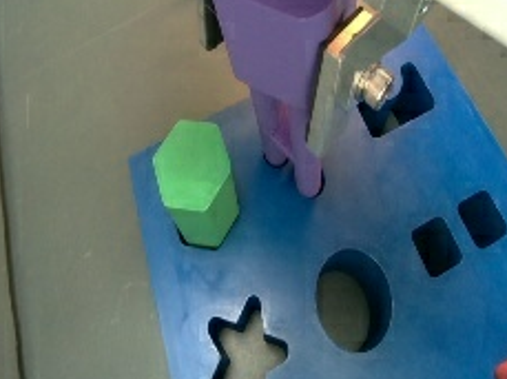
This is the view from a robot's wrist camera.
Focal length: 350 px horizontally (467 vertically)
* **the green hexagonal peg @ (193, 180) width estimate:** 3.6 cm
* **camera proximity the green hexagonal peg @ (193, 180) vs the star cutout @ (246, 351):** The green hexagonal peg
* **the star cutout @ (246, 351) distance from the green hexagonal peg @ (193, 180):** 11.5 cm
